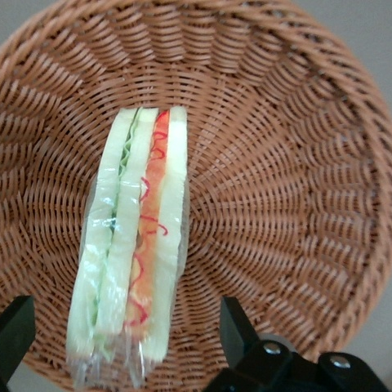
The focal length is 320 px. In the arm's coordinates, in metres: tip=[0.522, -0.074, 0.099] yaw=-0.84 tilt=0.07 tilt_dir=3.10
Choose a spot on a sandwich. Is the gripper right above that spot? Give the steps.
Sandwich: pixel (130, 246)
Going straight down, the gripper lands at: (129, 301)
Error right in the image ≈ 0.001 m
Error up in the image ≈ 0.030 m
Image right, in the arm's axes = (cos(yaw), sin(yaw)) = (cos(-0.84), sin(-0.84)) = (0.667, -0.745)
Image up, in the arm's axes = (-sin(yaw), cos(yaw)) = (0.745, 0.667)
Move = error right × image right + error up × image up = 0.001 × (0.667, -0.745) + 0.030 × (0.745, 0.667) = (0.023, 0.019) m
Target = tip + move = (0.522, -0.074) + (0.023, 0.019) = (0.545, -0.055) m
Length of the move = √(0.023² + 0.019²) = 0.030 m
Lined up (within 0.02 m)? 0.030 ≥ 0.02, so no
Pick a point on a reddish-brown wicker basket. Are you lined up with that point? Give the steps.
Reddish-brown wicker basket: pixel (281, 162)
Going straight down, the gripper lands at: (129, 301)
Error right in the image ≈ 0.103 m
Error up in the image ≈ 0.062 m
Image right, in the arm's axes = (cos(yaw), sin(yaw)) = (cos(-0.84), sin(-0.84)) = (0.667, -0.745)
Image up, in the arm's axes = (-sin(yaw), cos(yaw)) = (0.745, 0.667)
Move = error right × image right + error up × image up = 0.103 × (0.667, -0.745) + 0.062 × (0.745, 0.667) = (0.115, -0.035) m
Target = tip + move = (0.522, -0.074) + (0.115, -0.035) = (0.637, -0.109) m
Length of the move = √(0.115² + (-0.035)²) = 0.120 m
Lined up (within 0.02 m)? 0.120 ≥ 0.02, so no
